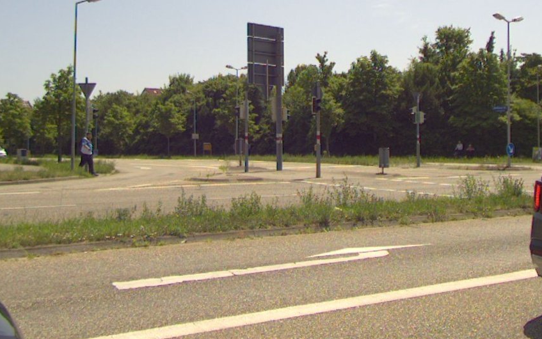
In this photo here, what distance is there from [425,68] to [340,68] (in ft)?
53.1

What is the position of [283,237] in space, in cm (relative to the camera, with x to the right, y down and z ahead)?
(16, 92, 899)

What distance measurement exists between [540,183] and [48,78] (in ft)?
133

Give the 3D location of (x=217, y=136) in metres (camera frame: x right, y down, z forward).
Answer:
(-6.82, -4.02, 78.75)

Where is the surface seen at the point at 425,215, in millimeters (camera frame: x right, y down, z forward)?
(2730, 782, 11443)

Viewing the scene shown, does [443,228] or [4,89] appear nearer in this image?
[443,228]

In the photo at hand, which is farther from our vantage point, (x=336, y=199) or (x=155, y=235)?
(x=336, y=199)

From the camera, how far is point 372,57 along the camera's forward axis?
6221 centimetres

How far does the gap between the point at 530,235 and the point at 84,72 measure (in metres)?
25.6

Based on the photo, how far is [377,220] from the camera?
10842 millimetres

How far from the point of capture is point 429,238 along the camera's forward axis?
9075mm

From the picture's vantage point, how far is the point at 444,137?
60.0 meters

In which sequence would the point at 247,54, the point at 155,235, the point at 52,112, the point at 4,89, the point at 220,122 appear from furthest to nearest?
1. the point at 220,122
2. the point at 4,89
3. the point at 52,112
4. the point at 247,54
5. the point at 155,235

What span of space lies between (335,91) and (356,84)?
5756 mm

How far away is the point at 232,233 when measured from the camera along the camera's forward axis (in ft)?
29.9

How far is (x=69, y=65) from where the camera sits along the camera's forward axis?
1647 inches

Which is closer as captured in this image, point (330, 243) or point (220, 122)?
point (330, 243)

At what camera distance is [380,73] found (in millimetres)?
61373

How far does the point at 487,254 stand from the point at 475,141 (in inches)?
2084

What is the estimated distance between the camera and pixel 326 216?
10.4 metres

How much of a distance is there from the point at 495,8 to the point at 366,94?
29.5m

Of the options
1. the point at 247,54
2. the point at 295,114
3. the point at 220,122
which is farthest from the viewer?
the point at 220,122

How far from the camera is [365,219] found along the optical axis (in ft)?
35.3
